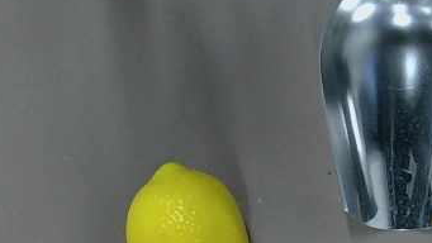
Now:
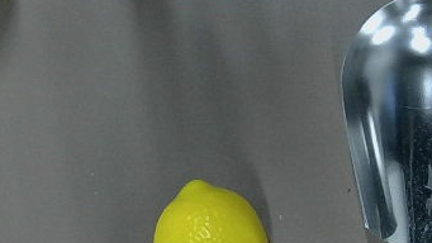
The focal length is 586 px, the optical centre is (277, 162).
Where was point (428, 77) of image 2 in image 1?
[410, 56]
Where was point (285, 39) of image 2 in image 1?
[264, 18]
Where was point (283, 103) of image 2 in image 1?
[261, 83]
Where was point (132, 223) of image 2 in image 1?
[107, 208]
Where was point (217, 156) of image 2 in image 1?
[194, 138]
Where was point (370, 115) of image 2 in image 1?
[350, 96]
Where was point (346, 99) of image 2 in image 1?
[325, 79]
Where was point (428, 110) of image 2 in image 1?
[410, 90]
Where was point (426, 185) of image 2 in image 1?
[407, 168]
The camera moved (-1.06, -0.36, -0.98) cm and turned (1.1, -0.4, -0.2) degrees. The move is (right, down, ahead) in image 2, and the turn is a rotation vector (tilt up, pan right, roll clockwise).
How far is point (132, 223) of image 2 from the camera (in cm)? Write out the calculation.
Match in image 1: (107, 208)
Lens distortion: small
With the camera's turn undone = (107, 208) rotated by (-1.1, 0.4, 0.2) degrees = (111, 219)
Disparity in x = 111 - 132 = -21 px
Pixels from centre = 111 - 277 = -166 px
Depth = (focal length · move right - pixels from centre · move ahead) / disparity = (586 · (-1.06) - (-166) · (-0.98)) / (-21) = (-621.16 - 162.68) / (-21) = -783.84 / (-21) = 37.3 cm
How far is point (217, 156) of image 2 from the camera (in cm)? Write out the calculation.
Match in image 1: (194, 138)
Lens distortion: small
With the camera's turn undone = (194, 138) rotated by (-1.1, 0.4, 0.2) degrees = (198, 149)
Disparity in x = 198 - 217 = -19 px
Pixels from centre = 198 - 277 = -79 px
Depth = (focal length · move right - pixels from centre · move ahead) / disparity = (586 · (-1.06) - (-79) · (-0.98)) / (-19) = (-621.16 - 77.42) / (-19) = -698.58 / (-19) = 36.8 cm
